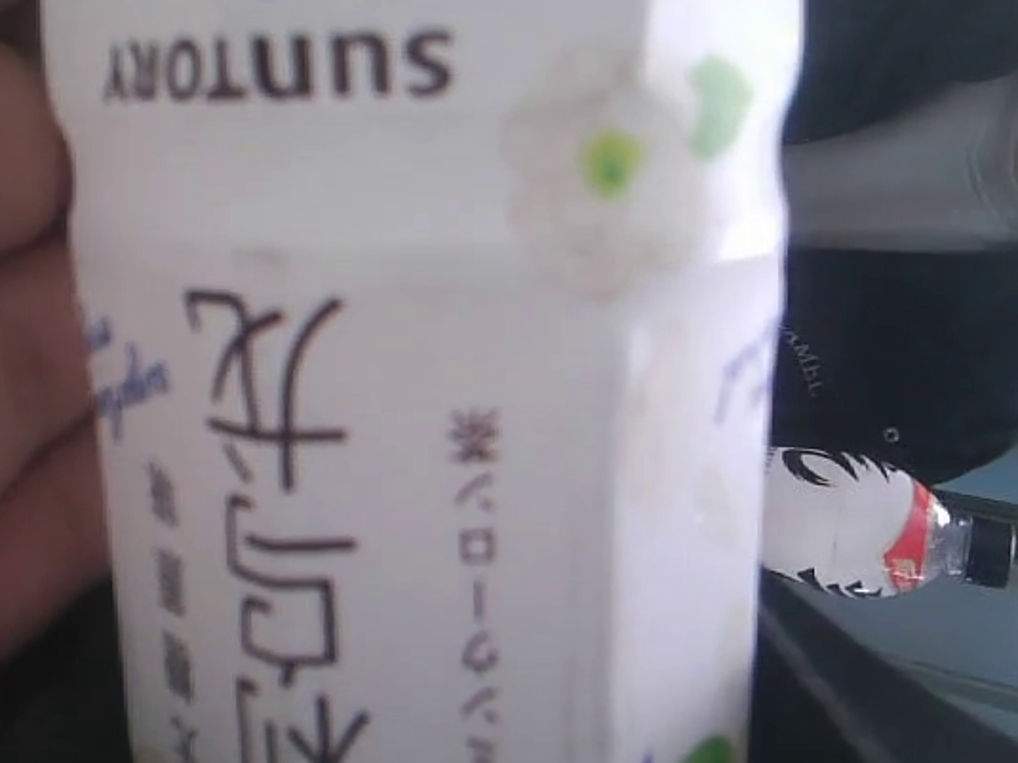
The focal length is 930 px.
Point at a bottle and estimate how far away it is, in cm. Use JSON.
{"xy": [855, 528], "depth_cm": 42.8}
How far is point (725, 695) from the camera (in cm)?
7.6
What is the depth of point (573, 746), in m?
0.067
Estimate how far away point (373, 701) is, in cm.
6.8
